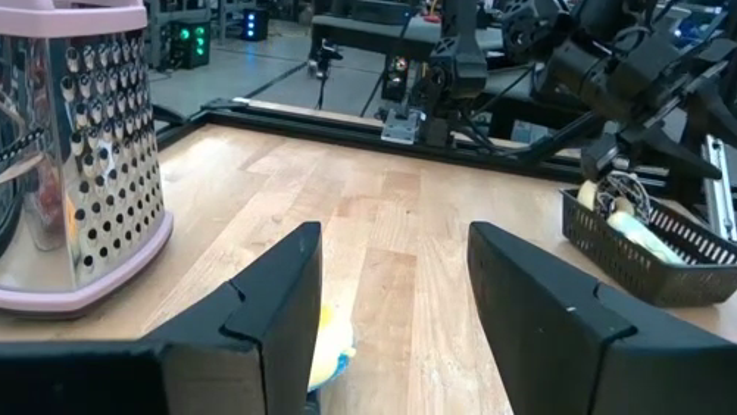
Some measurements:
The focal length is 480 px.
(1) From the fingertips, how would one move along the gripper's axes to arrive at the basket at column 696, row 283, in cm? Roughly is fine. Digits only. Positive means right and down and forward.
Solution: (29, 19, 26)
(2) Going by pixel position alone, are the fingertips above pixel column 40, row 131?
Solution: no
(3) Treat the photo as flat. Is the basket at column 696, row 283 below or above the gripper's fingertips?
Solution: below
